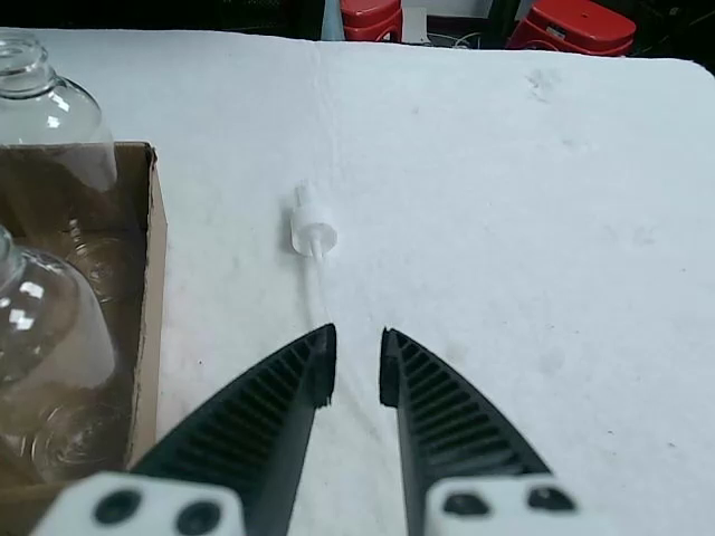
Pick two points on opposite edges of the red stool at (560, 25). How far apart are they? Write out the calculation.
Physical size ≈ 35.2 cm
Opposite edges: (520, 22), (634, 31)
Apparent size = √((634 − 520)² + (31 − 22)²) = 114 px
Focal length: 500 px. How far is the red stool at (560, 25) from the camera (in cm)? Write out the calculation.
Depth = focal length × physical size / apparent size = 500 × 35.2 / 114 = 154.4 cm
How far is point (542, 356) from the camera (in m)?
0.262
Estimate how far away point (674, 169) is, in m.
0.386
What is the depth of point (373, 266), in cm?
28.5
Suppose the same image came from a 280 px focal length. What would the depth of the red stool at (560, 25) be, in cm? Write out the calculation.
Depth = focal length × physical size / apparent size = 280 × 35.2 / 114 = 86.5 cm
